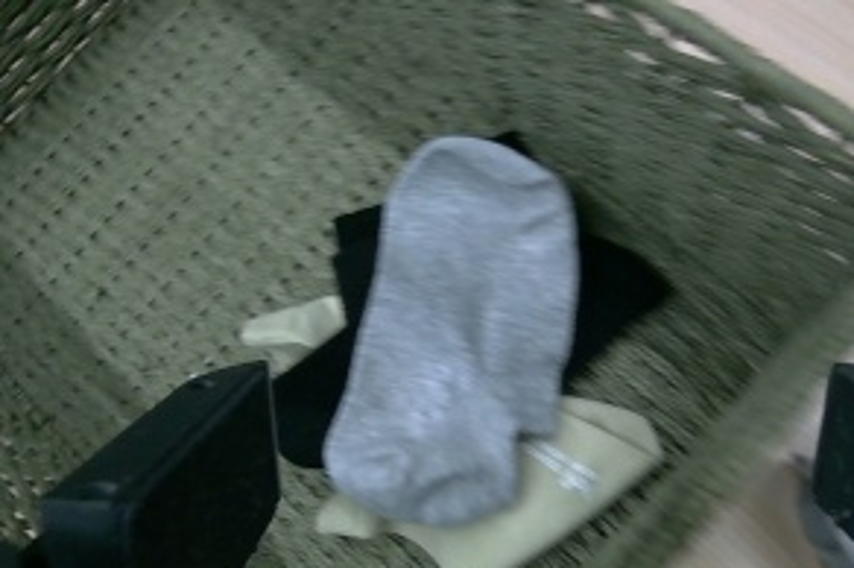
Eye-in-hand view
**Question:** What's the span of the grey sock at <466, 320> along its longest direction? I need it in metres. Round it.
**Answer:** From one end to the other, the grey sock at <466, 320> is roughly 0.14 metres.

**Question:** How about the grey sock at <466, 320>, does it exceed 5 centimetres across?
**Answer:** yes

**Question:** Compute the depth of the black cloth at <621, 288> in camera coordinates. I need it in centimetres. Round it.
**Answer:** The distance between the lens and the black cloth at <621, 288> is 25 centimetres.

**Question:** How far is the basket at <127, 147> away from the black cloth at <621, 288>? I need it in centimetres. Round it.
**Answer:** The distance separating the basket at <127, 147> and the black cloth at <621, 288> is roughly 26 centimetres.

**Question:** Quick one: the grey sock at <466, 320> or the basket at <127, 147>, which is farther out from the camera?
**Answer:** Of the two, the basket at <127, 147> and the grey sock at <466, 320>, the farther is the basket.

